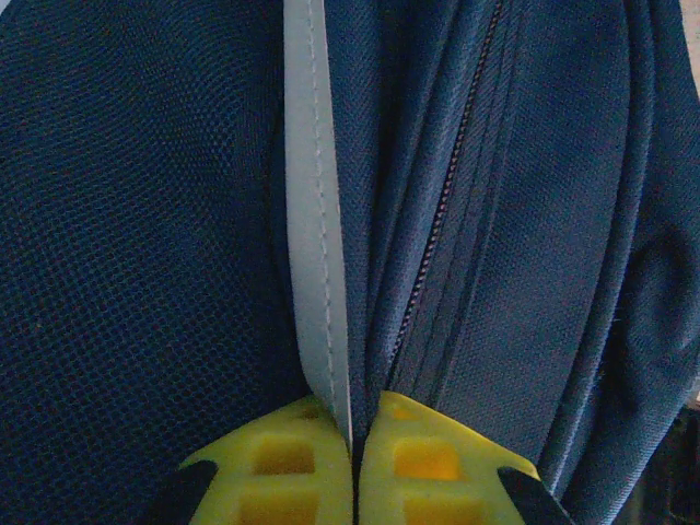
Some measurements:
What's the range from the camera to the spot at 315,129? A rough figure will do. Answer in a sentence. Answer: The camera sees the spot at 315,129 at a depth of 8 cm.
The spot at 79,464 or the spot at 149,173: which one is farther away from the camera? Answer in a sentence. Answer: Between the spot at 79,464 and the spot at 149,173, the object deeper in the scene is the spot at 149,173.
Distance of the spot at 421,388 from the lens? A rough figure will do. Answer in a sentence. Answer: The spot at 421,388 lies at roughly 10 cm from the camera.
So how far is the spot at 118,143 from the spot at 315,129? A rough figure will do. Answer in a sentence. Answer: Taking depth into account, the spot at 118,143 and the spot at 315,129 are 6 cm apart.
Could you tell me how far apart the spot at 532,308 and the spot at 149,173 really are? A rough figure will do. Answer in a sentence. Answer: The segment joining the spot at 532,308 and the spot at 149,173 has a length of 10 cm.
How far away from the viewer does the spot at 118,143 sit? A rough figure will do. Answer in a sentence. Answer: The distance from the camera to the spot at 118,143 comes out to 11 cm.
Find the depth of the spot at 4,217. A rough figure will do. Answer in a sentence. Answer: The spot at 4,217 appears at a camera distance of 10 cm.
